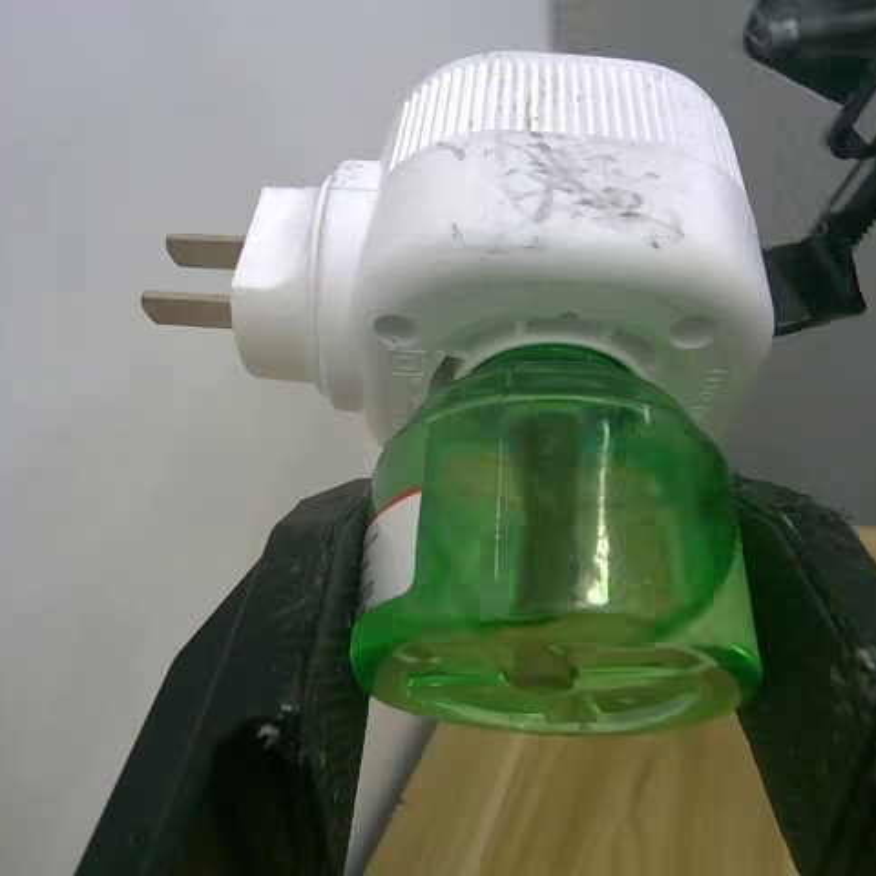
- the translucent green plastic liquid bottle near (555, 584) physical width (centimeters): 3.7
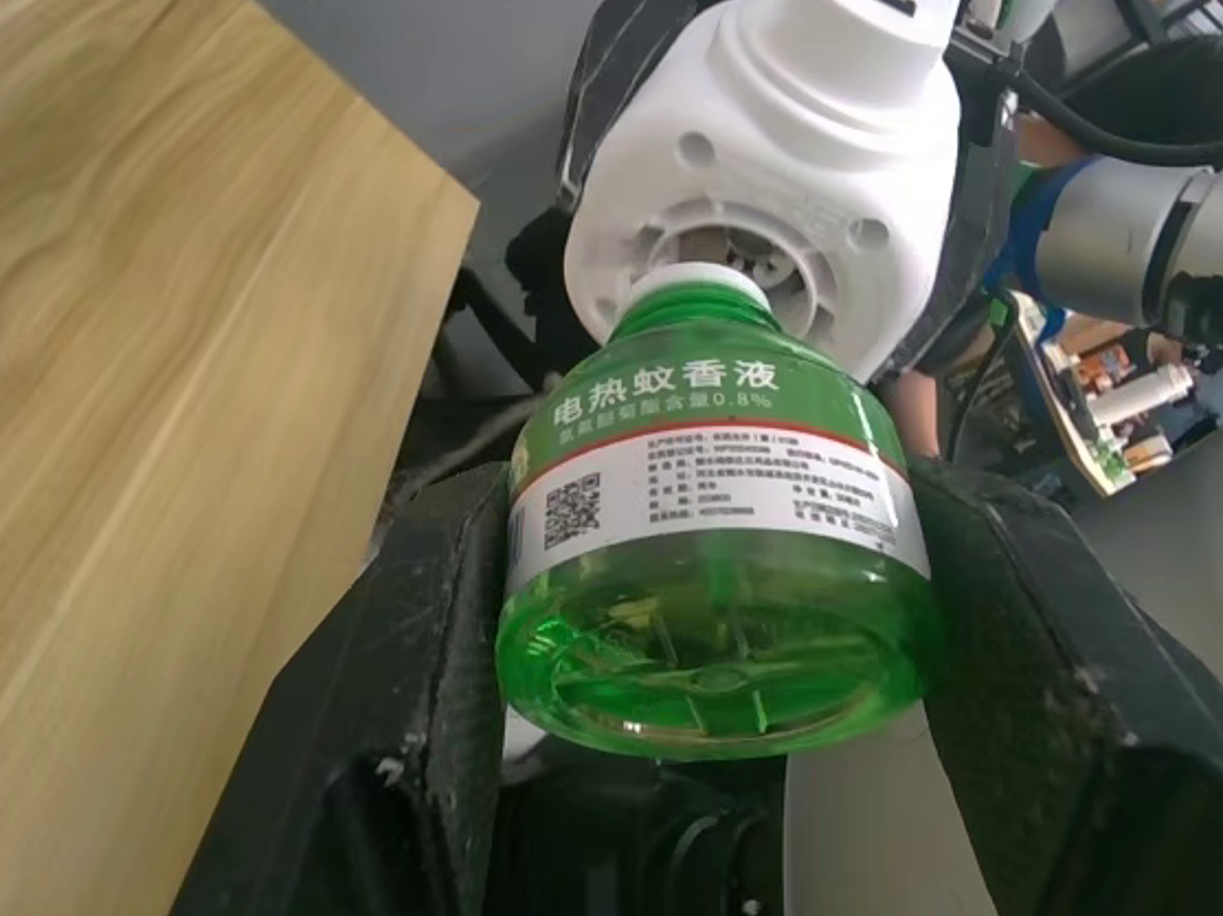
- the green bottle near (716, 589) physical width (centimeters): 3.7
